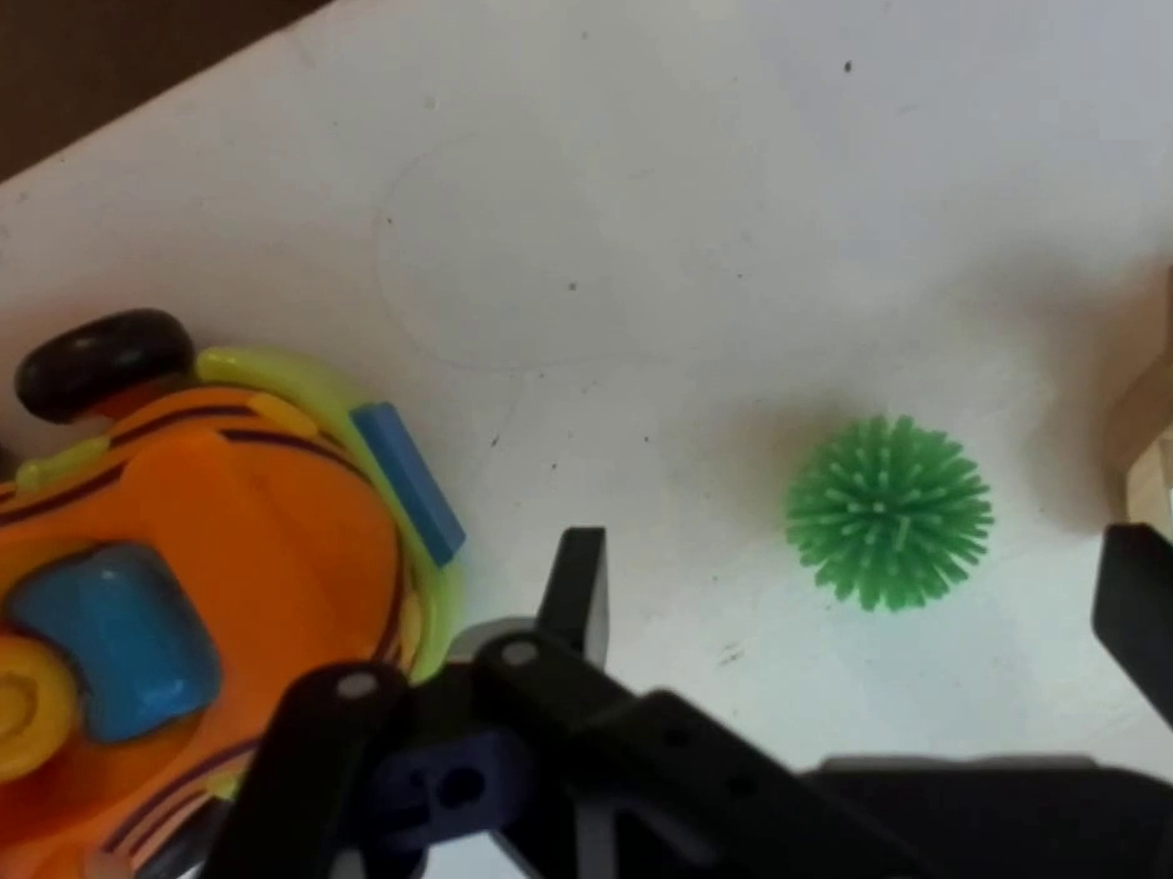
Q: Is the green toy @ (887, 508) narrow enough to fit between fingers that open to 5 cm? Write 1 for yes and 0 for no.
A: 1
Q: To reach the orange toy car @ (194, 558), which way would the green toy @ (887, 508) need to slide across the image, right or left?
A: left
